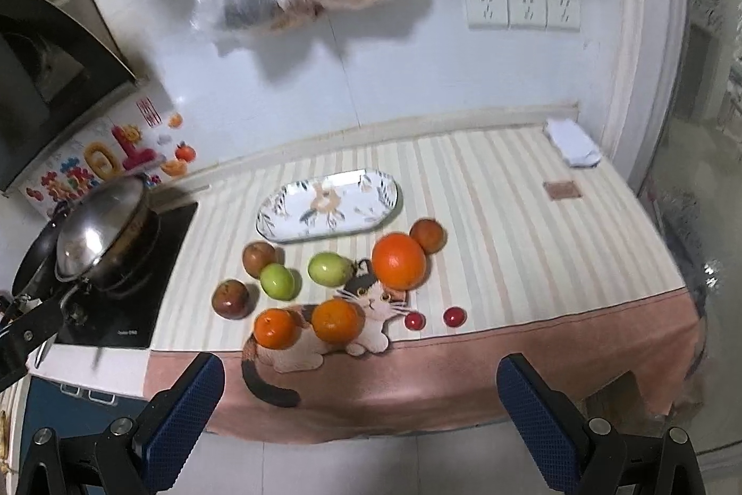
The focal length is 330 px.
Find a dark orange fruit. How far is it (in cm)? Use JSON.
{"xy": [427, 235], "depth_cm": 49.3}
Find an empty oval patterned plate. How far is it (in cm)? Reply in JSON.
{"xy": [328, 204], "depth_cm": 63.3}
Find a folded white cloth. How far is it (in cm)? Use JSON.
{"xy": [573, 142], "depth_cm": 57.3}
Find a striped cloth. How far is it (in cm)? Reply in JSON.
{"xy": [522, 219], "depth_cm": 51.9}
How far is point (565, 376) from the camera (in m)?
0.38
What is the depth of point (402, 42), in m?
0.54
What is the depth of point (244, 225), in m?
0.67
